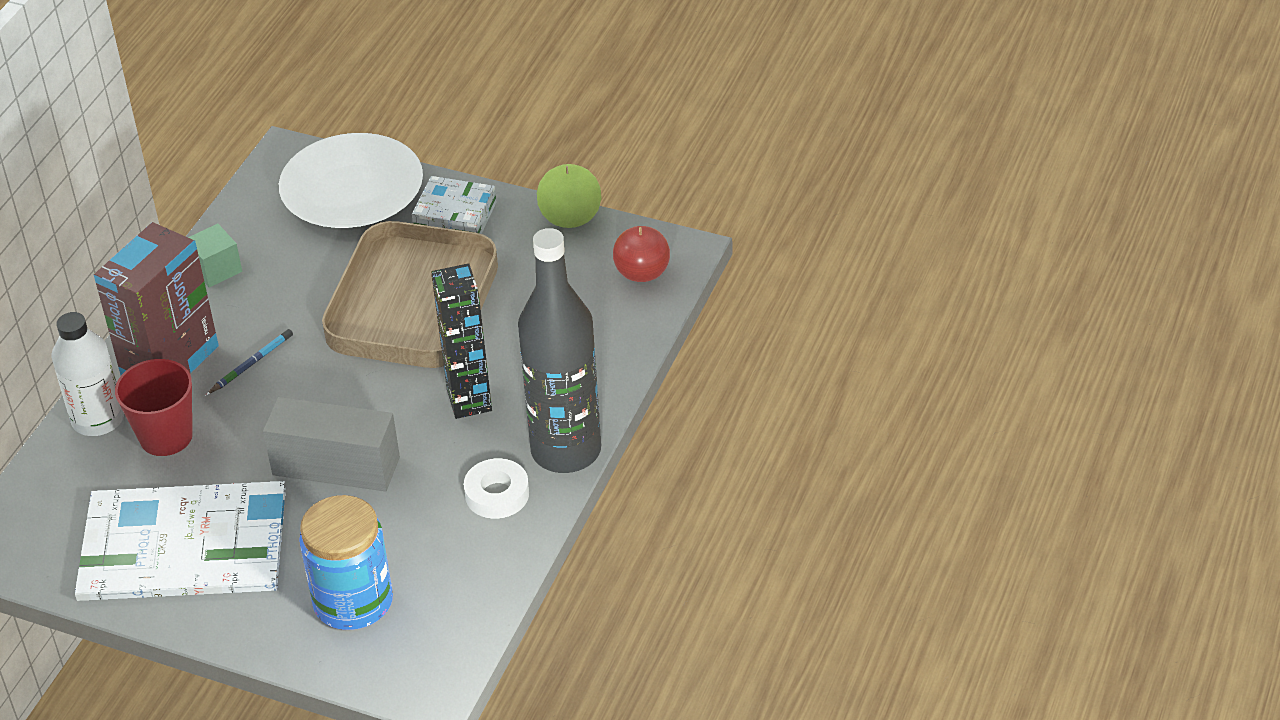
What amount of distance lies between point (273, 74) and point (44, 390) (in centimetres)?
123.6

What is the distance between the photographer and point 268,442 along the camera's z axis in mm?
2546

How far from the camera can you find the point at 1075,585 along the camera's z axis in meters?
3.320

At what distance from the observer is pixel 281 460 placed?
256.2 cm

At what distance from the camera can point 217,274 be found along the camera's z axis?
9.148 feet

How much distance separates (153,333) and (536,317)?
1.486 feet

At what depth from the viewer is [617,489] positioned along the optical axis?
347.3 centimetres

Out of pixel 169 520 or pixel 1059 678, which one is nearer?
pixel 169 520

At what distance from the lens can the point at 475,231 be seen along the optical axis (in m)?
2.821

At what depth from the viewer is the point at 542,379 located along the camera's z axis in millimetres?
2474

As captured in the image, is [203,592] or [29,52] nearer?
[203,592]

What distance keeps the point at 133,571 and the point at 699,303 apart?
0.706 m

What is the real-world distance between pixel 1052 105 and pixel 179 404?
6.387ft

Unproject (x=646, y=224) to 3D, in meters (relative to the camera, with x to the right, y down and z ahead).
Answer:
(0.008, -0.158, 2.842)

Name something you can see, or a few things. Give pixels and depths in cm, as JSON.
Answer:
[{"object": "block", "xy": [332, 444], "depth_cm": 252.5}, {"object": "pencil", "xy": [251, 361], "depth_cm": 269.5}]

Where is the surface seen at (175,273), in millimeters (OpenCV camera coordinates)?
(-497, -93, 2601)

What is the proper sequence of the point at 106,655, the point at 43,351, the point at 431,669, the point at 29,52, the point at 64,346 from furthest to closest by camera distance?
the point at 106,655 → the point at 43,351 → the point at 29,52 → the point at 64,346 → the point at 431,669

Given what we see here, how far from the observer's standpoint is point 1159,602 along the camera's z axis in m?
3.294
